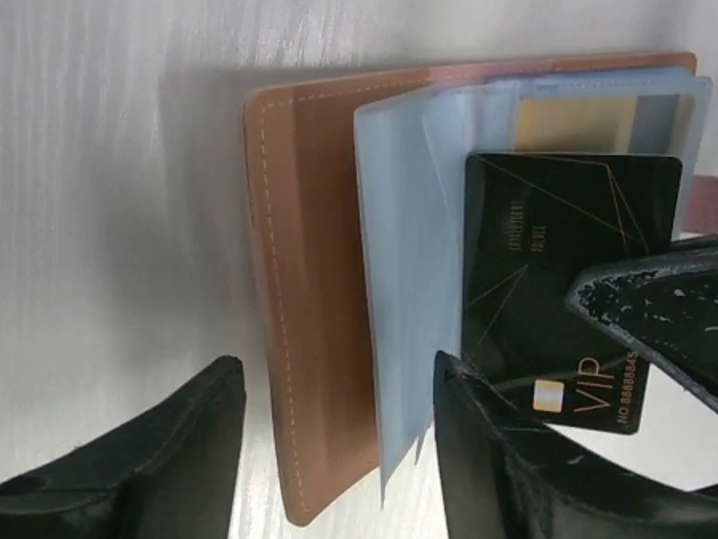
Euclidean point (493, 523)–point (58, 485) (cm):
5.7
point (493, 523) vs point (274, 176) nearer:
point (493, 523)
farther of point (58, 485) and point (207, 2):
point (207, 2)
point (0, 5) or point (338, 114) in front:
point (0, 5)
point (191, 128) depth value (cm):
13.6
